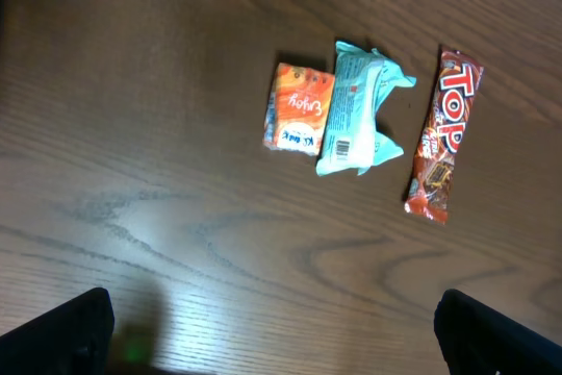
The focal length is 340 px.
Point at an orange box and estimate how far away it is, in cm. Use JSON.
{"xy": [302, 90], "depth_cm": 29.8}
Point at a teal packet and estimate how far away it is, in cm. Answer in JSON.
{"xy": [357, 147], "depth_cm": 31.4}
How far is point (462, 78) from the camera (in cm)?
34.3
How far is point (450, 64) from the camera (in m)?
0.344
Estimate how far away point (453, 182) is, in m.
0.387
